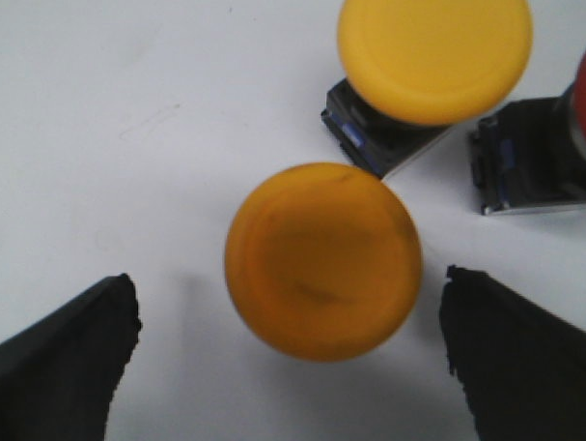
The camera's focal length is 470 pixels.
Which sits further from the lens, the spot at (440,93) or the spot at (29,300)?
The spot at (29,300)

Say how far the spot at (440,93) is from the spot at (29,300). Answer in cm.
15.3 centimetres

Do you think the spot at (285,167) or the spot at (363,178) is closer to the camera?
The spot at (363,178)

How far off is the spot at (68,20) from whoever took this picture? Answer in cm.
18.0 centimetres

